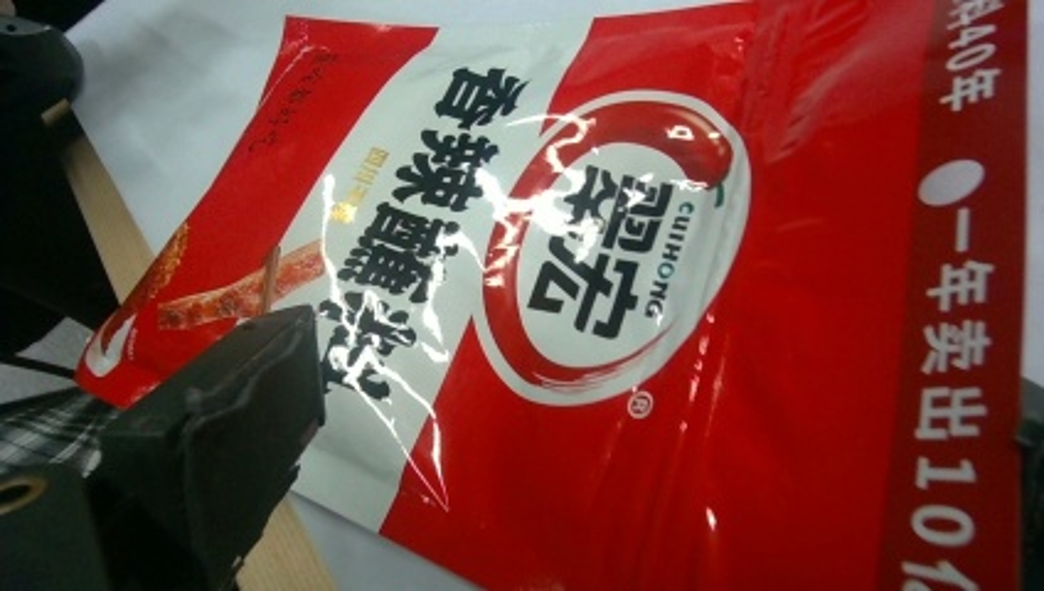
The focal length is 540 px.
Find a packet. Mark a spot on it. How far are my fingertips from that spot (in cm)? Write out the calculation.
Where the fingertips would meet: at (563, 336), depth ~ 11.2 cm
Packet: at (638, 235), depth ~ 12.6 cm
Ahead = object depth - fingertip depth = 12.6 - 11.2 = 1.4 cm
Right of the fingertips ~ 1.9 cm
Down from the fingertips ~ -2.3 cm
Straight-line distance = sqrt(ahead**2 + right**2 + down**2) = sqrt(1.4**2 + 1.9**2 + (-2.3)**2) = 3.3 cm
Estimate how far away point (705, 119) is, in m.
0.13
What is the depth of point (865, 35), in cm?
12.6
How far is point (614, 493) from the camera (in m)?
0.10
